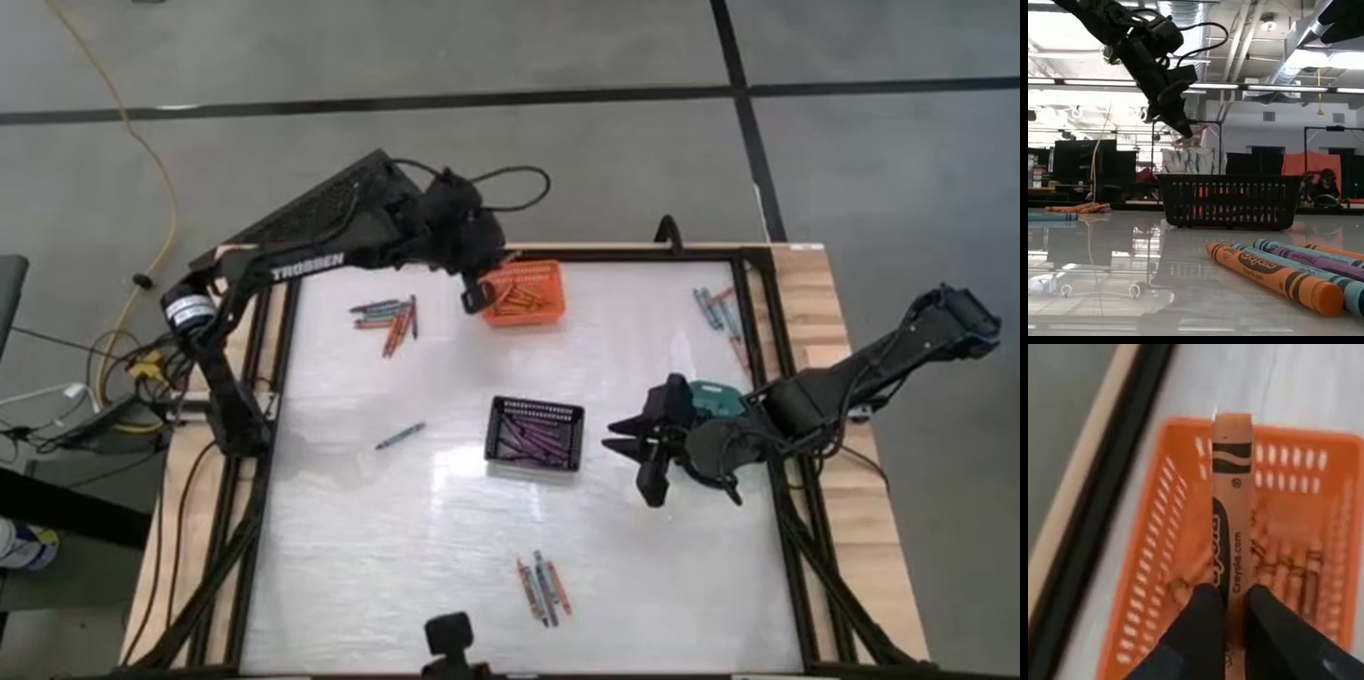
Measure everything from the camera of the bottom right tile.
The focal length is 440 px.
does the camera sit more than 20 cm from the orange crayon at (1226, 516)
Nope
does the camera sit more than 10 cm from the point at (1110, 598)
Yep
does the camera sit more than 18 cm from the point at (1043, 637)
Yep
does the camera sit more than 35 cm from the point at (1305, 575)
Nope
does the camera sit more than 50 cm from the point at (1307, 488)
Nope
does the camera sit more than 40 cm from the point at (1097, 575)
Nope
